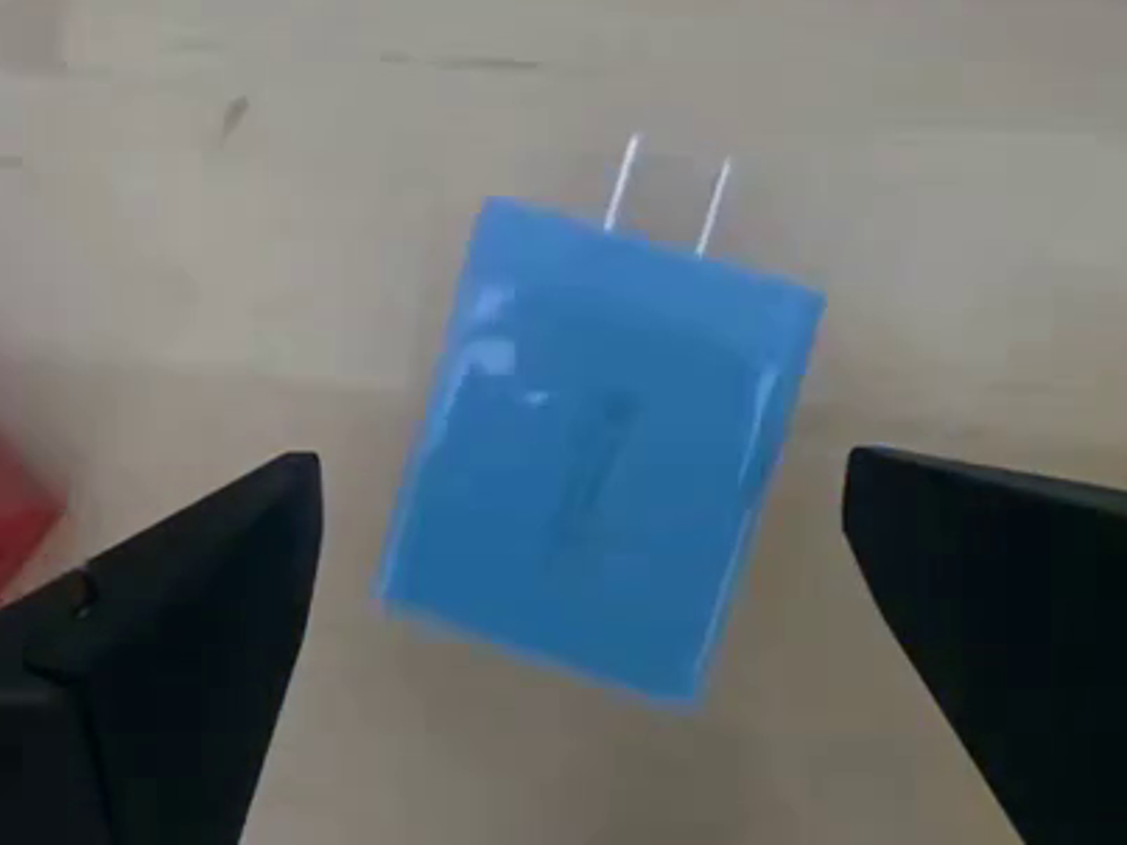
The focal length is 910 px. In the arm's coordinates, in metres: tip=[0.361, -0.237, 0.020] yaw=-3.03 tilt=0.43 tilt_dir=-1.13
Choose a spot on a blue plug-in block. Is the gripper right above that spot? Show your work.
Blue plug-in block: at (599, 488)
Where the gripper would land: (597, 491)
Gap right in the image ≈ 0.000 m
Gap up in the image ≈ 0.000 m
Image right, in the arm's axes = (cos(yaw), sin(yaw)) = (cos(-3.03), sin(-3.03)) = (-0.994, -0.111)
Image up, in the arm's axes = (-sin(yaw), cos(yaw)) = (0.111, -0.994)
Move = gap right · image right + gap up · image up = 0.000 · (-0.994, -0.111) + 0.000 · (0.111, -0.994) = (0.000, 0.000) m
New position = tip + move = (0.361, -0.237) + (0.000, 0.000) = (0.361, -0.237) m
Distance to move = √(0.000² + 0.000²) = 0.000 m
Lined up (within 0.02 m)? 0.000 < 0.02, so yes
